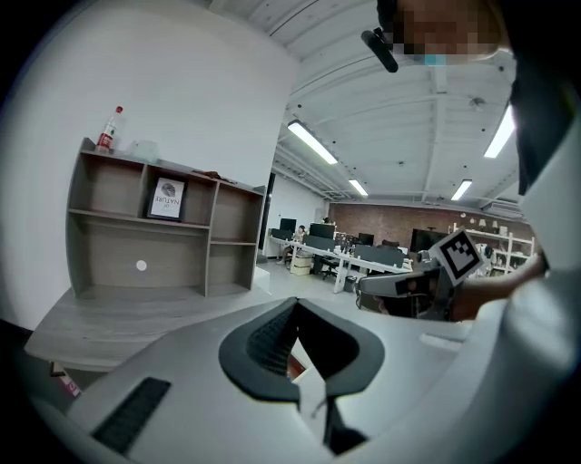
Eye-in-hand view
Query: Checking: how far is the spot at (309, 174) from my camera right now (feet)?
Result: 13.5 ft.
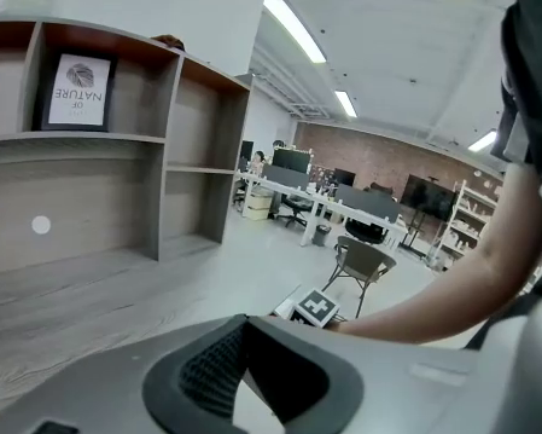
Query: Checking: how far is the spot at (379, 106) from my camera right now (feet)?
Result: 11.6 ft.
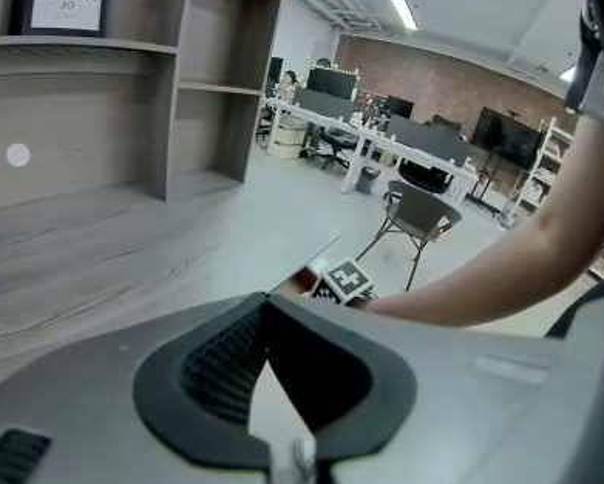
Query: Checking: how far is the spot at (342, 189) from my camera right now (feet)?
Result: 9.3 ft.
